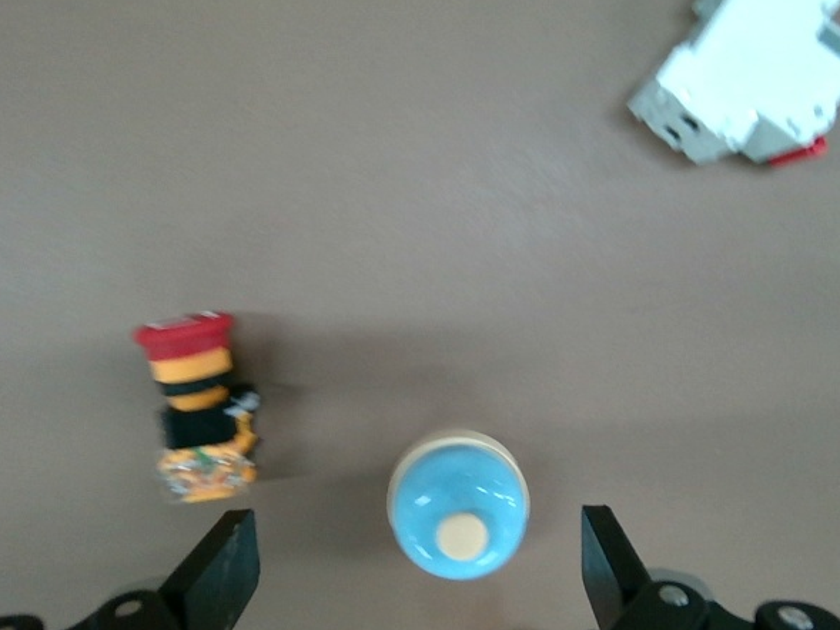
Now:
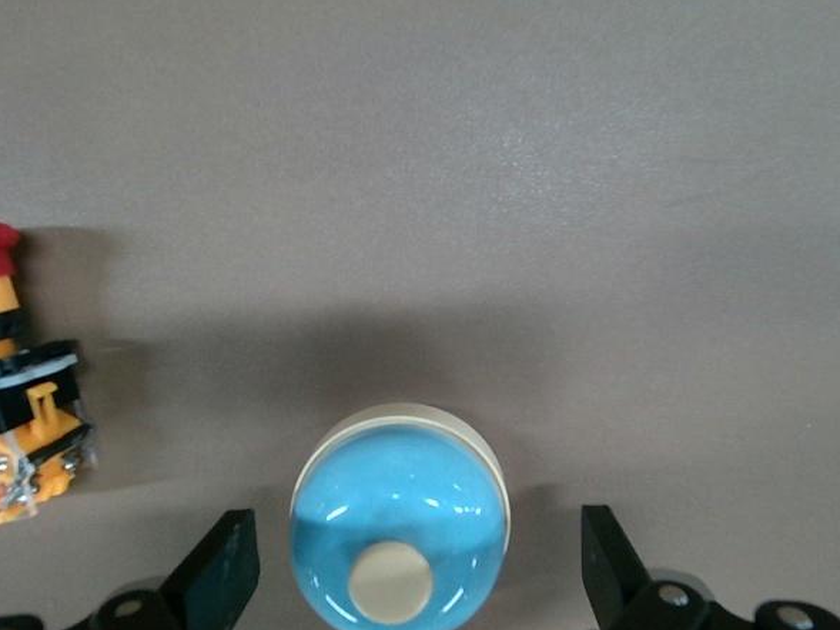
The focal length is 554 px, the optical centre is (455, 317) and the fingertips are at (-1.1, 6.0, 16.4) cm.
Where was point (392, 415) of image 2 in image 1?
[454, 437]
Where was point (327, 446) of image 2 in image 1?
[414, 455]
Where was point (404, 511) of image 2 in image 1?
[466, 495]
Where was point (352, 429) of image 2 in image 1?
[430, 446]
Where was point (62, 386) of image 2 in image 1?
[250, 414]
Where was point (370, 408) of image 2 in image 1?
[436, 432]
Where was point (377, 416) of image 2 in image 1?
[445, 437]
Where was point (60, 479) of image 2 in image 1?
[249, 472]
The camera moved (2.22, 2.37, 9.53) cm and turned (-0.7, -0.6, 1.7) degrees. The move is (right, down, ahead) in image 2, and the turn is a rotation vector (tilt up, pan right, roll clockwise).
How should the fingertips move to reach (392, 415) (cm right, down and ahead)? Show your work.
In image 1: (454, 437)
Lens distortion: small
With the camera's turn undone = (454, 437) rotated by (0.7, 0.6, -1.7) degrees = (463, 430)
Disparity in x = 463 - 392 = 71 px
Pixels from centre = 463 - 455 = 8 px
Depth = (focal length * move right - pixels from centre * move ahead) / disparity = (554 * 2.22 - 8 * 9.53) / 71 = (1229.88 - 76.24) / 71 = 1153.64 / 71 = 16.2 cm
Right of the camera = (x - centre x) * depth / focal length = (392 - 455) * 16.2 / 554 = -1.8 cm
Down from the camera = (y - centre y) * depth / focal length = (415 - 317) * 16.2 / 554 = 2.9 cm
Offset = (right, down, depth) - fingertips = (-1.8, 2.9, 16.2) - (-1.1, 6.0, 16.4) = (-0.7, -3.1, -0.2) cm
If I closed now, would that point be between the fingertips? no
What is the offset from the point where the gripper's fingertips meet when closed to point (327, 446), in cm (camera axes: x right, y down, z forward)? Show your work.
In image 1: (414, 455)
Lens distortion: small
With the camera's turn undone = (414, 455) rotated by (0.7, 0.6, -1.7) degrees = (424, 449)
Disparity in x = 424 - 327 = 97 px
Pixels from centre = 424 - 455 = -31 px
Depth = (focal length * move right - pixels from centre * move ahead) / disparity = (554 * 2.22 - (-31) * 9.53) / 97 = (1229.88 - (-295.43)) / 97 = 1525.31 / 97 = 15.7 cm
Right of the camera = (x - centre x) * depth / focal length = (327 - 455) * 15.7 / 554 = -3.6 cm
Down from the camera = (y - centre y) * depth / focal length = (446 - 317) * 15.7 / 554 = 3.7 cm
Offset = (right, down, depth) - fingertips = (-3.6, 3.7, 15.7) - (-1.1, 6.0, 16.4) = (-2.5, -2.3, -0.7) cm
If I closed now, would that point be between the fingertips? no
